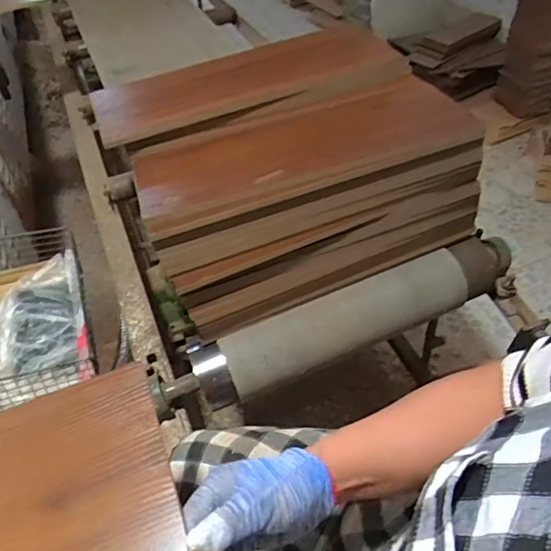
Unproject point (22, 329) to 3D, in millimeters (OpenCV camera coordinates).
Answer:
(-336, 71, 665)

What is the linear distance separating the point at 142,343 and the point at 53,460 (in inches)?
18.94

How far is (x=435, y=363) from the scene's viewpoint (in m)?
1.533

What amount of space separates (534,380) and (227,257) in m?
0.404

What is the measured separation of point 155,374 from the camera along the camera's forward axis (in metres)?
0.771

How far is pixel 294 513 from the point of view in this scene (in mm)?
361

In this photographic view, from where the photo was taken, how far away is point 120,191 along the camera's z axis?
108.5 cm

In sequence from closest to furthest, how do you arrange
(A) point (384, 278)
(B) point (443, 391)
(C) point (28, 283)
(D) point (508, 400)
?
(D) point (508, 400) → (B) point (443, 391) → (C) point (28, 283) → (A) point (384, 278)

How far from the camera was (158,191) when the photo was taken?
664mm

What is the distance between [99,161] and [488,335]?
4.131ft

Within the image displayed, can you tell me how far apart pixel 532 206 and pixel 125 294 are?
72.77 inches

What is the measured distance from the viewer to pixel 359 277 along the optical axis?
785mm

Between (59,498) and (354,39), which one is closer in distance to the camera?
(59,498)

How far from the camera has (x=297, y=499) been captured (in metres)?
0.365

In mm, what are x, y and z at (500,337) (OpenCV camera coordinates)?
(713, 197, 1591)

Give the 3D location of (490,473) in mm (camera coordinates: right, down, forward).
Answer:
(131, 121, 306)

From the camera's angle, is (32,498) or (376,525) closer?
(32,498)

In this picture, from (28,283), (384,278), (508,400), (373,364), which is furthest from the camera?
(373,364)

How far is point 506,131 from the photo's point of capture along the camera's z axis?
251.9 centimetres

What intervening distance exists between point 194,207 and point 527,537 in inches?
19.96

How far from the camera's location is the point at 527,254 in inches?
75.38

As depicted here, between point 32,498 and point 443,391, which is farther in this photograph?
point 443,391

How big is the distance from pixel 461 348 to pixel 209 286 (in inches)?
45.39
